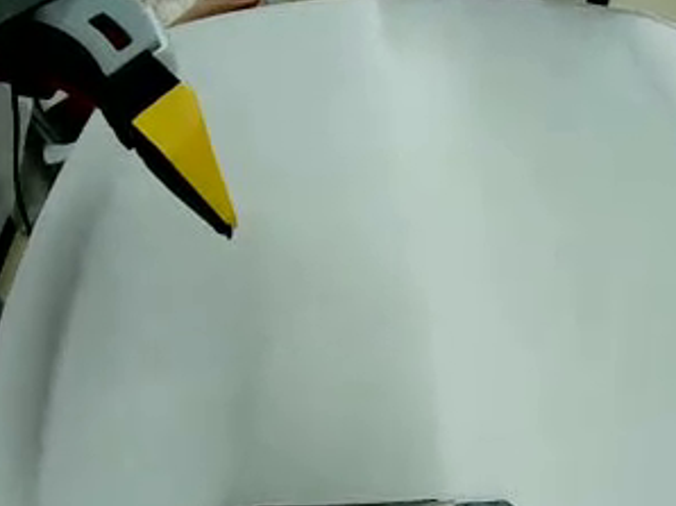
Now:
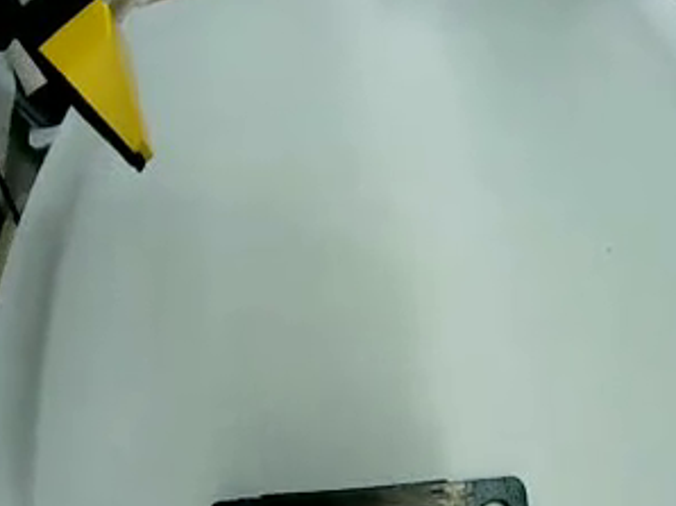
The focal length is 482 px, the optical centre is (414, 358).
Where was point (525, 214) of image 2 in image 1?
[525, 245]
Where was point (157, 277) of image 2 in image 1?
[165, 295]
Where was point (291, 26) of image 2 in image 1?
[305, 57]
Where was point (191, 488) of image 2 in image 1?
[187, 500]
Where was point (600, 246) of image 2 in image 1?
[597, 277]
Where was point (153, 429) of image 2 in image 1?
[153, 441]
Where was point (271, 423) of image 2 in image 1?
[269, 440]
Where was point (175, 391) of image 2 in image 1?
[177, 405]
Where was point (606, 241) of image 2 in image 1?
[604, 273]
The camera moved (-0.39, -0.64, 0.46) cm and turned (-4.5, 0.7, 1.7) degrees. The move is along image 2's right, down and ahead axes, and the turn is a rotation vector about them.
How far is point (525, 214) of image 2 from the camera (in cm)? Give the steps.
Match in image 1: (525, 245)
Lens distortion: too large to triangulate
Depth by eye ≈ 25.1 cm
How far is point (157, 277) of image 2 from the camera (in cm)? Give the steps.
Match in image 1: (165, 295)
Lens distortion: too large to triangulate
Depth by eye ≈ 23.5 cm
